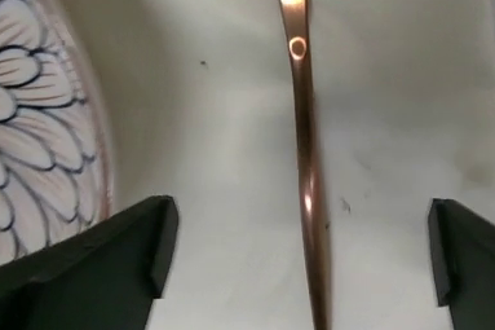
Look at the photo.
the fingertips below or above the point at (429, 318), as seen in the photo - above
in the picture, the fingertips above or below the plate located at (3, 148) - below
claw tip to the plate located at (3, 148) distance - 133mm
